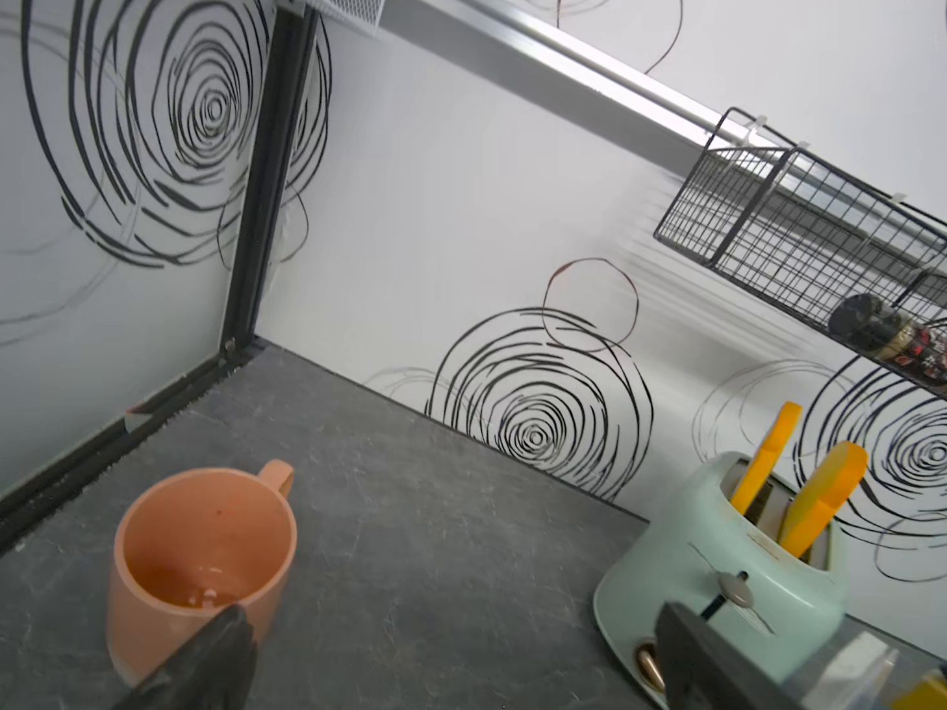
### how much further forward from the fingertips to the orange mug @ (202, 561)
Approx. 14 cm.

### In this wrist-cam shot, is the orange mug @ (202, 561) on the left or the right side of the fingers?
Confirmed: left.

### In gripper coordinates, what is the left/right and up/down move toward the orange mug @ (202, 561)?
It's 16 cm to the left and 15 cm down.

